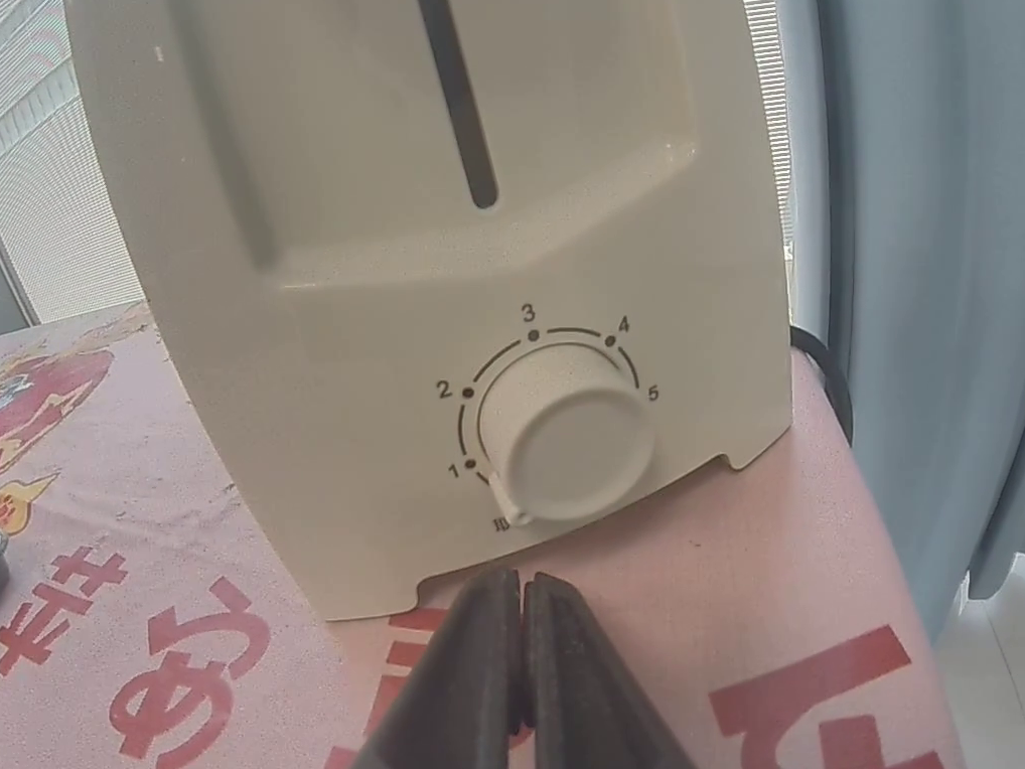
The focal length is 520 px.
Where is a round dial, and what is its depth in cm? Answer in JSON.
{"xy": [563, 425], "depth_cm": 8.5}
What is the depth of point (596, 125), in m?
0.09
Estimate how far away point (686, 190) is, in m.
0.09
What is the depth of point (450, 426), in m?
0.09
